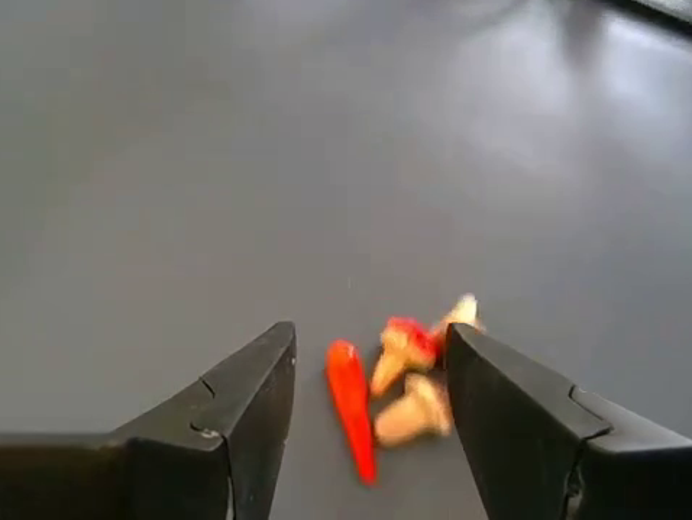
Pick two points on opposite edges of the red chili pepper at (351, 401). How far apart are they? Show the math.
Physical size ≈ 5.7 cm
Edge pixels: (337, 341), (372, 483)
Size in pixels = sqrt((372 - 337)^2 + (483 - 341)^2) = 146 px
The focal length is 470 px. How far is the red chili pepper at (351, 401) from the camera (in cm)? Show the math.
Depth = focal length * physical size / size in pixels = 470 * 5.7 / 146 = 18.3 cm
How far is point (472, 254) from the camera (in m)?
0.25
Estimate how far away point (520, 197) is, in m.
0.28
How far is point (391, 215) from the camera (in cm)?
25.3
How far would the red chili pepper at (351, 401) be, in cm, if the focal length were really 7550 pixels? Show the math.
Depth = focal length * physical size / size in pixels = 7550 * 5.7 / 146 = 294.8 cm
